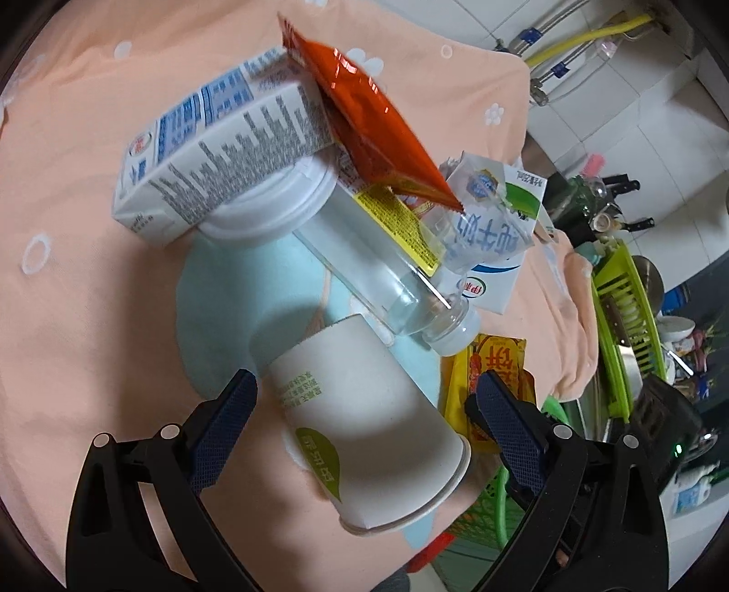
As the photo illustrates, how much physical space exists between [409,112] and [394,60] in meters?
0.089

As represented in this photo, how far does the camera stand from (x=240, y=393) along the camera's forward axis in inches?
3.66

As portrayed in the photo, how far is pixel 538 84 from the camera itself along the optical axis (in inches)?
15.71

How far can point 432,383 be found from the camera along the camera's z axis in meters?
0.190

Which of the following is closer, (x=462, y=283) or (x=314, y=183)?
(x=314, y=183)

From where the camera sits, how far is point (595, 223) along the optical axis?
54.0cm

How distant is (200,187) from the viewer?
101 mm

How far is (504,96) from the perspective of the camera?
36.1 centimetres

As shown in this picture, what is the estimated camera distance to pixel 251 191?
0.119 metres

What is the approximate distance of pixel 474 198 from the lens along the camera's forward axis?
17.3 cm

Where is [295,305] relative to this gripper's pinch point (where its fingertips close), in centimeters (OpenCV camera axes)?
(-4.1, -2.9, 2.9)

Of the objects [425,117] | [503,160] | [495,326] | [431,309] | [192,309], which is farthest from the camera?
[503,160]

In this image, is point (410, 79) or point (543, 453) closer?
point (543, 453)

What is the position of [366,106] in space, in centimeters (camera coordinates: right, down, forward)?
(0.0, -7.0, 8.8)

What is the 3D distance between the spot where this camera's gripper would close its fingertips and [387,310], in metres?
0.071

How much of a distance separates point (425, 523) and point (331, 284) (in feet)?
0.575

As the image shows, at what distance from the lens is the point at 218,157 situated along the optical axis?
0.306ft

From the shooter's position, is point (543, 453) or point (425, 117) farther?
point (425, 117)

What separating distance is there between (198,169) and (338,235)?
4.61 inches

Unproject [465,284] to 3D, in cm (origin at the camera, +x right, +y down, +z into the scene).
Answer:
(7.1, -0.7, 19.5)

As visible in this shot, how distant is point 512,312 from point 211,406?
30.9 cm

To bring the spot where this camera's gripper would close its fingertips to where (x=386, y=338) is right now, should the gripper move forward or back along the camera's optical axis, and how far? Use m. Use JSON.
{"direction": "forward", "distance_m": 0.055}

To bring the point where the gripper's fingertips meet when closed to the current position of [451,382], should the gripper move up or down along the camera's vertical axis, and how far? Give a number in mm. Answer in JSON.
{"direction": "down", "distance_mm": 27}

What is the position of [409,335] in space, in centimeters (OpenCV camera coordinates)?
(3.0, 2.9, 19.7)

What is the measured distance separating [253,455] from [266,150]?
139 mm

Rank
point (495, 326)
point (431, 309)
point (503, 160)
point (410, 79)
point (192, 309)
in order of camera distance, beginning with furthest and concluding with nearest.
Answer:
point (503, 160), point (410, 79), point (495, 326), point (431, 309), point (192, 309)

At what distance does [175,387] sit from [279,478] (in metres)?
0.067
